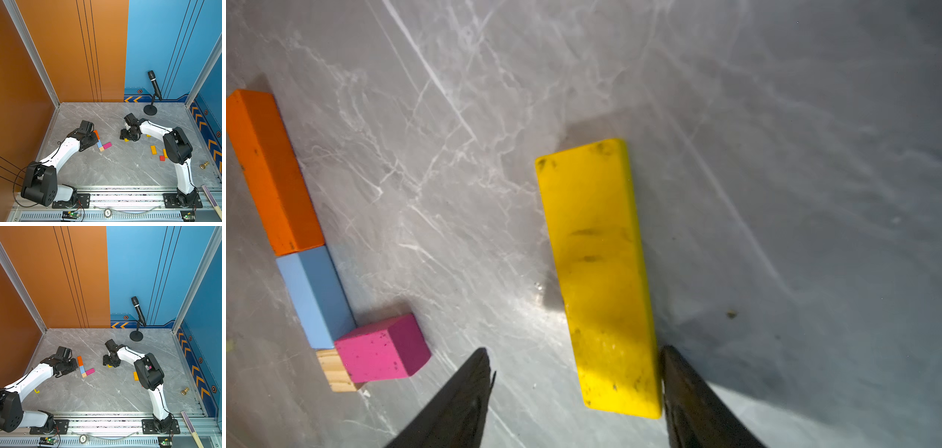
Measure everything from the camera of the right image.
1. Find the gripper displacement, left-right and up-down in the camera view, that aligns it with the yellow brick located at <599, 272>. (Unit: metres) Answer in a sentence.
Jog 0.007 m to the right and 0.036 m up.
